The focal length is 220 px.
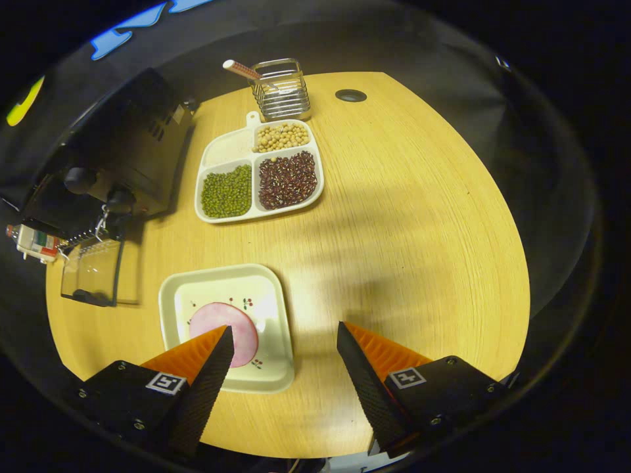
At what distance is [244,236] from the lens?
21.6 cm

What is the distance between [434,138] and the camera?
0.782 feet

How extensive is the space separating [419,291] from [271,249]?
156mm

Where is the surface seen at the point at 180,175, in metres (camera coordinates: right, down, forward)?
(-0.202, -0.109, 0.261)

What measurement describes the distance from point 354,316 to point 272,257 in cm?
10.4

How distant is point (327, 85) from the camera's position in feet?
0.987

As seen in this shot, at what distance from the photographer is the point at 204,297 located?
198 millimetres

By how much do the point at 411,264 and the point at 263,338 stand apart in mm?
165

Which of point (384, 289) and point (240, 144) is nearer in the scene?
point (384, 289)

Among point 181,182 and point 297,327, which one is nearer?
point 297,327

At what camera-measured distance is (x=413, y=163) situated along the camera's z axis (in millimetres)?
225

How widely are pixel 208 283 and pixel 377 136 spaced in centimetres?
29.5

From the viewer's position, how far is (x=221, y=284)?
201 mm

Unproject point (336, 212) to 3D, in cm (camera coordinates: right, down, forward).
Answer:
(2.2, -2.8, 21.4)

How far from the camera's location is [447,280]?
17.9 cm

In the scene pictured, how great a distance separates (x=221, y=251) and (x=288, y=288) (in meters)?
0.088

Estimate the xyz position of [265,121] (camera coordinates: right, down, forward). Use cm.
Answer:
(-6.5, -19.2, 25.8)

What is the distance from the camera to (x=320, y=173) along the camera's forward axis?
0.213 metres

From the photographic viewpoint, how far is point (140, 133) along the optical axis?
158 millimetres

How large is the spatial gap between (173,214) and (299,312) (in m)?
0.220
